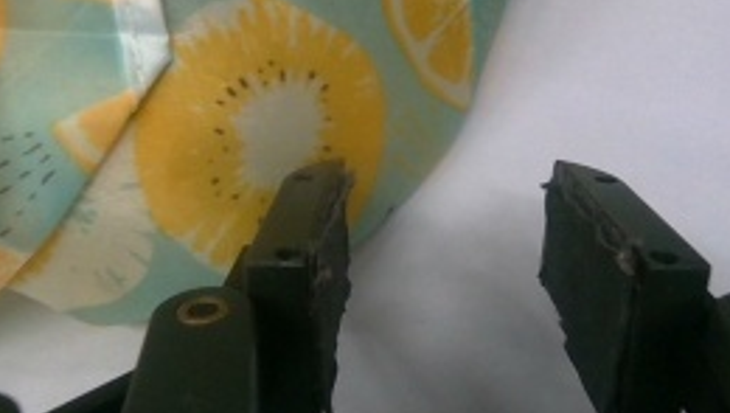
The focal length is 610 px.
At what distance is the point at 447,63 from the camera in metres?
0.124

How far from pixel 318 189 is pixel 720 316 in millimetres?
55

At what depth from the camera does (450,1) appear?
0.396ft

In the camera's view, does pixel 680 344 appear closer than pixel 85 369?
Yes

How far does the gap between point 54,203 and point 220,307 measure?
3.9cm

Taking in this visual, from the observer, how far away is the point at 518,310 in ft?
0.378

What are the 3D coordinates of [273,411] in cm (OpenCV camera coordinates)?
(-1.1, 2.5, 7.6)

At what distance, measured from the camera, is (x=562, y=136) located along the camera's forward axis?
0.445 feet

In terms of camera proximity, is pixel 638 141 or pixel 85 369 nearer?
pixel 85 369

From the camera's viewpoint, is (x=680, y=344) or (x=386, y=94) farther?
(x=386, y=94)

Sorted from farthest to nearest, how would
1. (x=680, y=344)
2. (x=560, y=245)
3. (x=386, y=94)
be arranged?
(x=386, y=94), (x=560, y=245), (x=680, y=344)

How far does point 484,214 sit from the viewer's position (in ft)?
0.413

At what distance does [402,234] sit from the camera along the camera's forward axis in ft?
0.406

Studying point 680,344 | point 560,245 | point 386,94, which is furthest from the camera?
point 386,94

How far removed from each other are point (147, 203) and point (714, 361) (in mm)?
80

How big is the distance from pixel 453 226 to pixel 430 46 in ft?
0.120

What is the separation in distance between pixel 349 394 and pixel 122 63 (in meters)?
0.066

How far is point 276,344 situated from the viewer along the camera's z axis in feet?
0.241

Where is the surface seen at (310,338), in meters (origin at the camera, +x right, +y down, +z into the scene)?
(-0.006, 0.016, 0.073)

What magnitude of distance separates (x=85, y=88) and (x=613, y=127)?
10.8 centimetres

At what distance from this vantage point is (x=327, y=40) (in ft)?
0.351

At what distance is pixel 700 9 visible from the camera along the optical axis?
15.5 cm

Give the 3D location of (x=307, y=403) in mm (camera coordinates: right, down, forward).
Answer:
(-7, 24, 76)
